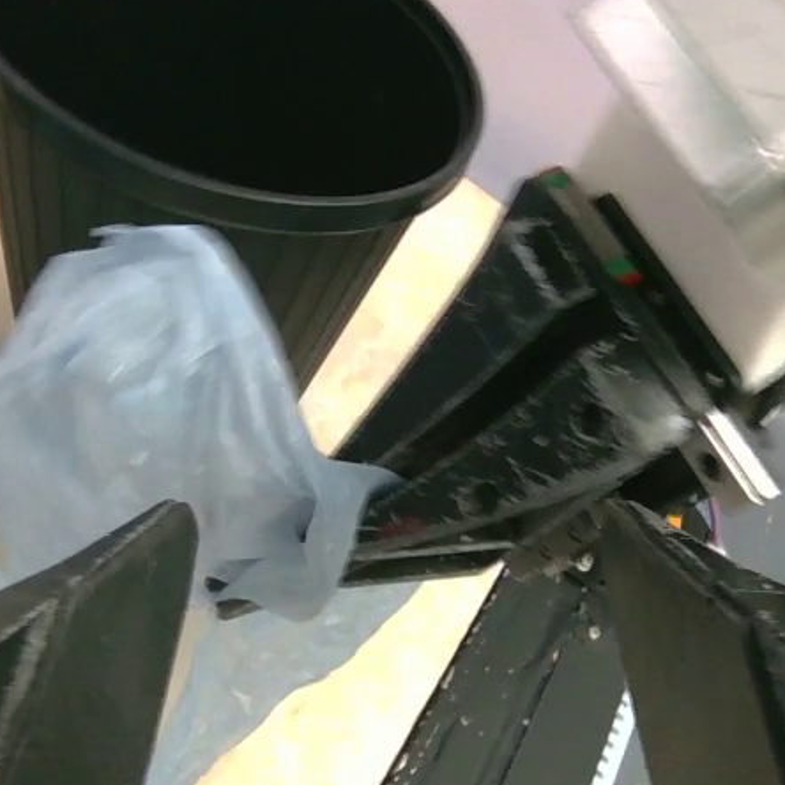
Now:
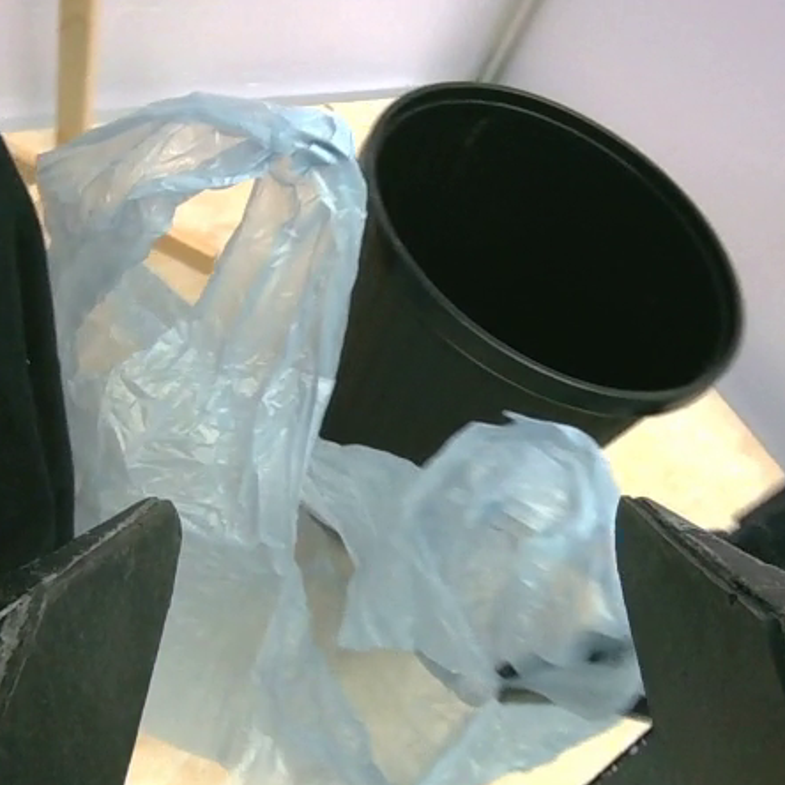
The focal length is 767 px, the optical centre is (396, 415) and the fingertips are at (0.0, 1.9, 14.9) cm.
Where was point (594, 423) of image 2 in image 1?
[352, 244]
